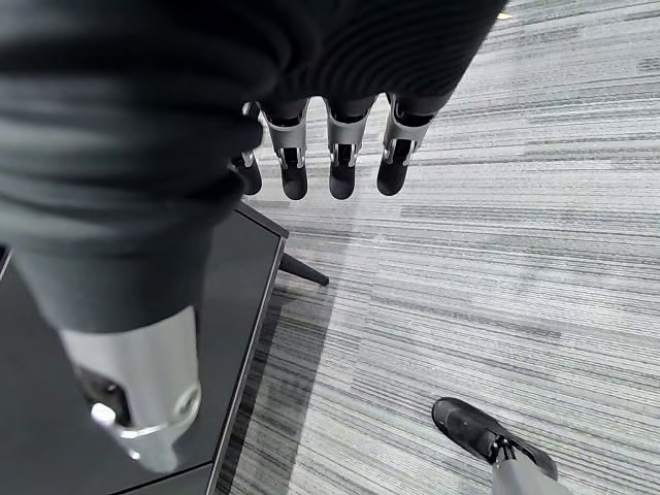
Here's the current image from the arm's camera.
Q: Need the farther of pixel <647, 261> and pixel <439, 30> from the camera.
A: Pixel <647, 261>.
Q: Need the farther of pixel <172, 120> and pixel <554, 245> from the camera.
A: Pixel <554, 245>.
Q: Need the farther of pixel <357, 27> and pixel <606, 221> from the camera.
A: Pixel <606, 221>.
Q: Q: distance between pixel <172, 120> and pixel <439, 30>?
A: 6.9 centimeters.
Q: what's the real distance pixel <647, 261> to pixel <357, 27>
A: 67.7 centimeters.
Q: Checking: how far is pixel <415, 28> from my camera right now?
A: 7.6 centimeters.
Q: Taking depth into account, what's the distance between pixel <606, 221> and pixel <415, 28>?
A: 66.7 centimeters.
